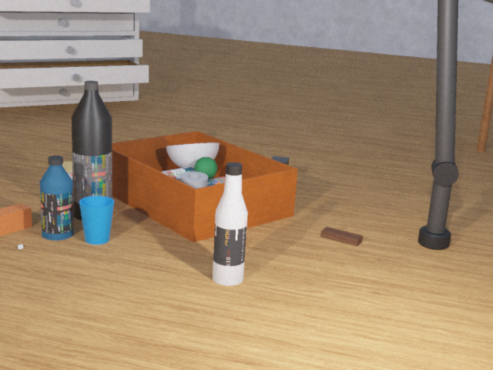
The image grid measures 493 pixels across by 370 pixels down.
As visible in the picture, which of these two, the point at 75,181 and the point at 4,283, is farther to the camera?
the point at 75,181

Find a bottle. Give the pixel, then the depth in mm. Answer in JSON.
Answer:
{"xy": [56, 201], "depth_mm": 1471}

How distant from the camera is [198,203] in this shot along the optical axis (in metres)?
1.509

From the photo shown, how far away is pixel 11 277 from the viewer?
4.345ft

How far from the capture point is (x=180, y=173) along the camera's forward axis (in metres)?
1.745

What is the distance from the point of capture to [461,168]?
2.196m

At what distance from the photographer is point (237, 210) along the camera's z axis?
1.305m

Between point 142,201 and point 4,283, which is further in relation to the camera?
point 142,201

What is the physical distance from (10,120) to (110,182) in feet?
3.207

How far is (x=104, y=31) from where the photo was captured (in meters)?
2.706

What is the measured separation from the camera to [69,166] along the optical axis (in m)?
1.873

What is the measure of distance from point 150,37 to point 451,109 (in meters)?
3.524

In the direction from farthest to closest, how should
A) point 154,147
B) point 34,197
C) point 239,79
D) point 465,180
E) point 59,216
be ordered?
point 239,79 > point 465,180 > point 154,147 > point 34,197 > point 59,216

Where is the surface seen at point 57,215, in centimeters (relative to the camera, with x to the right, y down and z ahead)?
(-39.5, 6.4, 148.1)

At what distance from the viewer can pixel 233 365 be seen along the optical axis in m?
1.090

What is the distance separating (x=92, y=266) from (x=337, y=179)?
33.76 inches

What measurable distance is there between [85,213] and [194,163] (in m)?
0.396

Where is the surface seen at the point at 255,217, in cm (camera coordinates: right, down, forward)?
(2.0, 7.5, 163.3)
